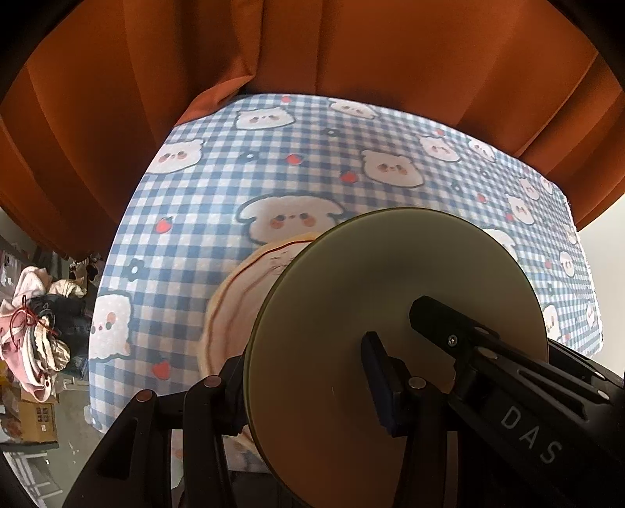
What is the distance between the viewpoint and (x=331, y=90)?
15.17 inches

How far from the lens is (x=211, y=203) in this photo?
262 millimetres

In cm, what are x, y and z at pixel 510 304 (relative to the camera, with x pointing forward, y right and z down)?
(9.0, 9.7, 1.6)

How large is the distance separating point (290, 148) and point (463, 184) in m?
0.31

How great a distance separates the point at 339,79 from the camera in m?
0.36

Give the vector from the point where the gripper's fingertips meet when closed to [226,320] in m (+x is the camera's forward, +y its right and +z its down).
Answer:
(0.037, -0.065, 0.000)

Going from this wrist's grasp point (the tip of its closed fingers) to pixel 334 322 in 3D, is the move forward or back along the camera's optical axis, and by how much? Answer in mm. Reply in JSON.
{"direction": "back", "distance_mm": 28}

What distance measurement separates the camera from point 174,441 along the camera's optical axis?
0.16 metres

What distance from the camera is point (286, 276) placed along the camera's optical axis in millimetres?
80

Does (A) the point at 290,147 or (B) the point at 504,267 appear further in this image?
(A) the point at 290,147

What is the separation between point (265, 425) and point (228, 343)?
0.350 ft

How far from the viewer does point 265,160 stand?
0.30 metres

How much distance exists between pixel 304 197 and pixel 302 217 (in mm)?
31

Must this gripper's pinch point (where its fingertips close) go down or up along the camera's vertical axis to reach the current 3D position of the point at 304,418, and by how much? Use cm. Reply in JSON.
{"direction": "down", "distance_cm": 2.3}

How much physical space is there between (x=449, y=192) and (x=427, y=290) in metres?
0.31

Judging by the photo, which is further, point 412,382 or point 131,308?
point 131,308

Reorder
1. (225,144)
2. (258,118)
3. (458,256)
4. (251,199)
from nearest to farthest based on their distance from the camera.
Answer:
(458,256), (251,199), (225,144), (258,118)

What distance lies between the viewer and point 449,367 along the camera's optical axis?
11.7cm

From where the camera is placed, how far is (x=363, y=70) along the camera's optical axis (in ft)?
1.09

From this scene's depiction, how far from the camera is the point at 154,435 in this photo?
0.158 feet

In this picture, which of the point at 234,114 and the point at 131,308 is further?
the point at 234,114

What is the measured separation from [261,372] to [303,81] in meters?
0.49

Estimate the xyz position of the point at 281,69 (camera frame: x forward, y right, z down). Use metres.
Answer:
(0.324, -0.062, -0.377)

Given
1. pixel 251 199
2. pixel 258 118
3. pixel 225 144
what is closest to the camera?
pixel 251 199

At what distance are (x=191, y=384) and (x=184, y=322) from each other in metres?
0.06

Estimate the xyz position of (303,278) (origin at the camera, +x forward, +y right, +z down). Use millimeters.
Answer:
(85, -4, 2)

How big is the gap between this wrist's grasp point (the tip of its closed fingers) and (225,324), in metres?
0.07
